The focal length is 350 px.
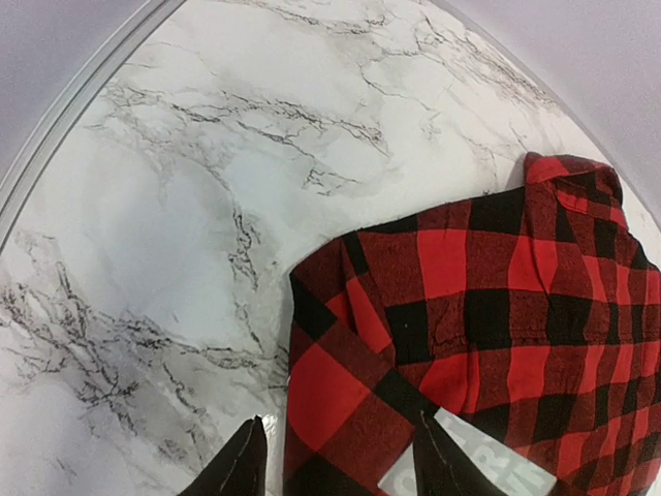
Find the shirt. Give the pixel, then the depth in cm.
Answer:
[444, 279], 19.5 cm

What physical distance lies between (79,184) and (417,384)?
8.64 inches

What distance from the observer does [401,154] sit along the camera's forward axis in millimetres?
208

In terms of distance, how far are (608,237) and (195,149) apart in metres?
0.336

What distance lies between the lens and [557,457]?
21.4 cm

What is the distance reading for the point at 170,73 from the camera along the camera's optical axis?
0.173m

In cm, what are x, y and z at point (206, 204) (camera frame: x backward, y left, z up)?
(-17.2, 6.8, 2.6)

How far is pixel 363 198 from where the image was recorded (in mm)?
196

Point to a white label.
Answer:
[496, 464]

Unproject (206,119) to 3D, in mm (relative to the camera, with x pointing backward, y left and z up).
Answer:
(-176, 73, 76)

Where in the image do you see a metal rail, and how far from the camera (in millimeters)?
[62, 114], 152 millimeters

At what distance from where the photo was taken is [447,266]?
0.198 meters

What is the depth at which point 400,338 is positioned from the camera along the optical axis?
0.178 meters

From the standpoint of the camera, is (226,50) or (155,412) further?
(226,50)

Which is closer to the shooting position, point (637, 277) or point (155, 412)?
point (155, 412)

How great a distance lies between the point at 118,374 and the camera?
14.8 centimetres

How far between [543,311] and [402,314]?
0.395ft

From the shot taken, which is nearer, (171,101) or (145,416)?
(145,416)

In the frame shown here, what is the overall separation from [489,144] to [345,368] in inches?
7.36

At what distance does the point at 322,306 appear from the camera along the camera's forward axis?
16.5cm
